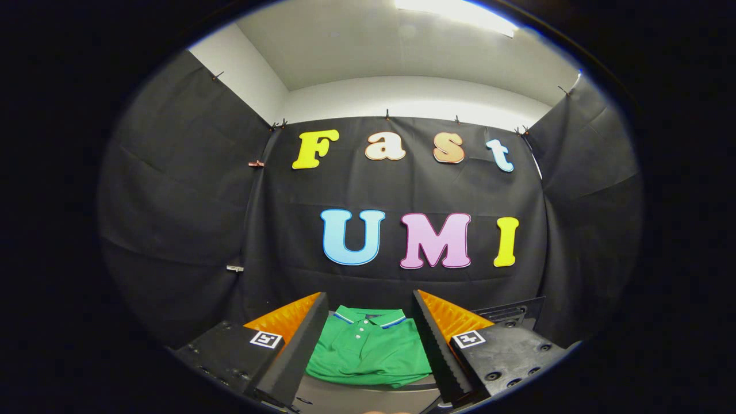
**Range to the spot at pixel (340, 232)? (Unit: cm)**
89 cm

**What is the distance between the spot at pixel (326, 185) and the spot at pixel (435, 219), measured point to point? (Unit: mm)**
602 mm

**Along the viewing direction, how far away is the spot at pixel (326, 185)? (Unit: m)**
0.97 m

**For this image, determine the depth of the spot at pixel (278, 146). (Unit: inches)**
43 in

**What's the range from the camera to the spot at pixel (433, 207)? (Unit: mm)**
890 mm

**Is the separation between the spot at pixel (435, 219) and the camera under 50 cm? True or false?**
false

